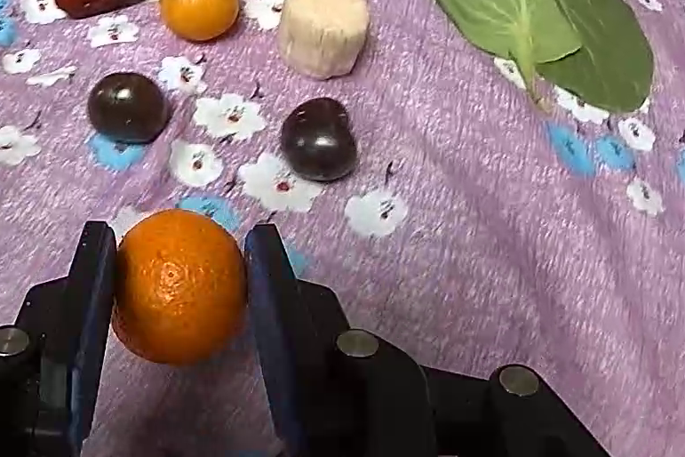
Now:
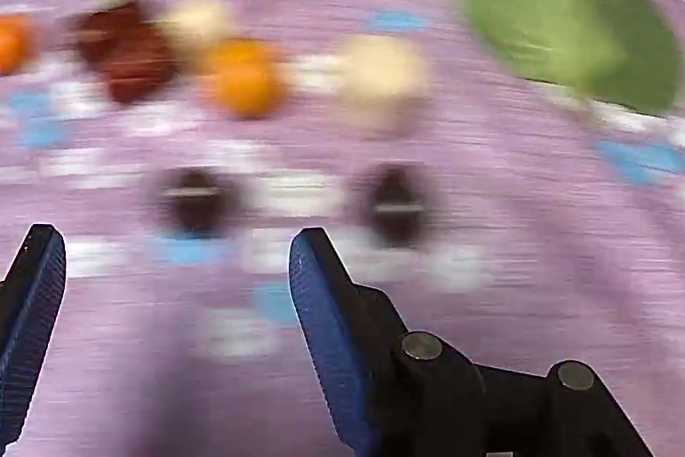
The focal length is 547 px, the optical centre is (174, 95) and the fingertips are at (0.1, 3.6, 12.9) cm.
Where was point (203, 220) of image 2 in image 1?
[130, 124]
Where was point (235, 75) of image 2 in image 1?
out of view
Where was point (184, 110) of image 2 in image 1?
[136, 26]
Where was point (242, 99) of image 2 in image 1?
[191, 20]
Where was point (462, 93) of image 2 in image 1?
[412, 51]
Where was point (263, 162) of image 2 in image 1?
[200, 82]
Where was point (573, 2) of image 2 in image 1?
out of view
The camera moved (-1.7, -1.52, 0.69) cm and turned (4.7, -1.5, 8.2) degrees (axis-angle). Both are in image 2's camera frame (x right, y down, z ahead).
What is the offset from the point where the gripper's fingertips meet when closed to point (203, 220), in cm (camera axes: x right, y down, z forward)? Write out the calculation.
Same point in image 1: (130, 124)
Lens distortion: small
With the camera's turn undone = (130, 124) rotated by (-4.7, 1.5, -8.2) degrees = (152, 174)
Disparity in x = 152 − 203 = -51 px
Pixels from centre = 152 − 174 = -22 px
Depth = (focal length × move right − pixels from centre × move ahead) ÷ disparity = (547 × (-1.7) − (-22) × 0.69) ÷ (-51) = (-929.9 − (-15.18)) ÷ (-51) = -914.72 ÷ (-51) = 17.9 cm
Right of the camera = (x − centre x) × depth ÷ focal length = (203 − 174) × 17.9 ÷ 547 = 0.9 cm
Down from the camera = (y − centre y) × depth ÷ focal length = (220 − 95) × 17.9 ÷ 547 = 4.1 cm
From the fingertips = (right, down, depth) − fingertips = (0.9, 4.1, 17.9) − (0.1, 3.6, 12.9) = (0.8, 0.5, 5.0) cm
Between the fingers? no
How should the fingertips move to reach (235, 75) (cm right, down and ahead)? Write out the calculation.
Same point in image 1: out of view, so can't triangulate
Estimated depth ≈ 21.1 cm
Right of the camera = (x − centre x) × depth ÷ focal length = (235 − 174) × 21.1 ÷ 547 = 2.4 cm
Down from the camera = (y − centre y) × depth ÷ focal length = (75 − 95) × 21.1 ÷ 547 = -0.8 cm
From the fingertips = (right, down, depth) − fingertips = (2.4, -0.8, 21.1) − (0.1, 3.6, 12.9) = (2.3, -4.4, 8.2) cm
Between the fingers? no
